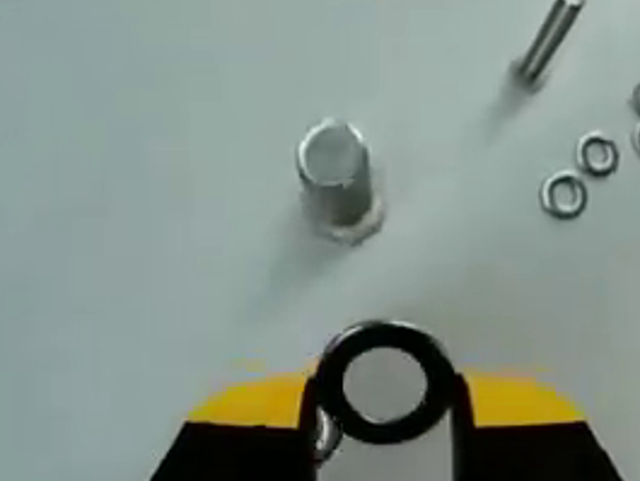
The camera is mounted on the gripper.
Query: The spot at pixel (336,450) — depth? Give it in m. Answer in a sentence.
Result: Relative to the camera, the spot at pixel (336,450) sits at a depth of 0.188 m.
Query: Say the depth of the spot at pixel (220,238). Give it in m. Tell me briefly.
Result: The spot at pixel (220,238) sits 0.203 m from the camera.
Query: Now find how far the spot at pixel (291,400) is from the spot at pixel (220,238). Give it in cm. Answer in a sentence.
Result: In the real scene, the spot at pixel (220,238) and the spot at pixel (291,400) are separated by 11.4 cm, point to point.
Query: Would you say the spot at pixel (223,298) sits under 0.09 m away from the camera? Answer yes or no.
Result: No.
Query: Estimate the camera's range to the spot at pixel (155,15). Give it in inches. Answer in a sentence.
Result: Along the camera's viewing axis, the spot at pixel (155,15) is 8.7 in out.
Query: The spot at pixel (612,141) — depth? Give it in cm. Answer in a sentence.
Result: The range from the camera to the spot at pixel (612,141) is 19.0 cm.
